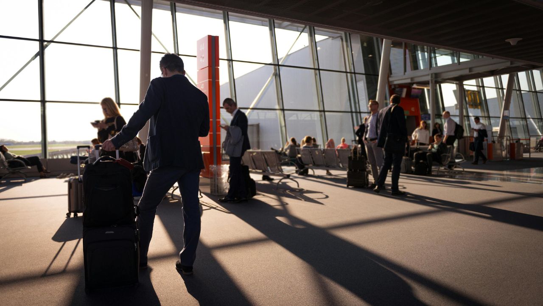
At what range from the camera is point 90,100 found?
13.0 m

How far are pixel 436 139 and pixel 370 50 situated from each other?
1043 centimetres

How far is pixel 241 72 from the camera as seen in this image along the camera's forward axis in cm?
1556

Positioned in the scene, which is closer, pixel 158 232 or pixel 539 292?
pixel 539 292

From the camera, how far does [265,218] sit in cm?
510

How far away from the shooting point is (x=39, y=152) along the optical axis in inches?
507

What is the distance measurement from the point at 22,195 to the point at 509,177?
36.7ft

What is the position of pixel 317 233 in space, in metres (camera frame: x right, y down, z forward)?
(0.50, 0.88, 4.23)

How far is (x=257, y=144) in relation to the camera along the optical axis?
16609 millimetres

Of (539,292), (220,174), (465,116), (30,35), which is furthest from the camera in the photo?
(465,116)

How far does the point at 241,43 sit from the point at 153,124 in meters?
13.7

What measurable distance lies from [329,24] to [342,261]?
17.3 ft

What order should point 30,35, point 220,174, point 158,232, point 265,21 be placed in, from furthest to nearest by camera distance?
point 265,21, point 30,35, point 220,174, point 158,232

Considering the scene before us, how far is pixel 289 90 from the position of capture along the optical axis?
16.9m

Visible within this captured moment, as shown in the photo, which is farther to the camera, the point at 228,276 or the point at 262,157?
the point at 262,157

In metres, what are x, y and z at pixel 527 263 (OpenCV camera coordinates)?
(2.05, 0.88, 3.12)

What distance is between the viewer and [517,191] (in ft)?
23.8

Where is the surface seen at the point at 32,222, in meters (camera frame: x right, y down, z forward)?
(-3.11, 0.90, 5.09)

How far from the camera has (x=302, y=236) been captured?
412 cm

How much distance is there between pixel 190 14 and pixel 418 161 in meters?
10.3

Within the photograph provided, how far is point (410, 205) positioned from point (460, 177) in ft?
16.2

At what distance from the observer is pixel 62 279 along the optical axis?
112 inches

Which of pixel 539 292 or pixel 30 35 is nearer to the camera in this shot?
pixel 539 292
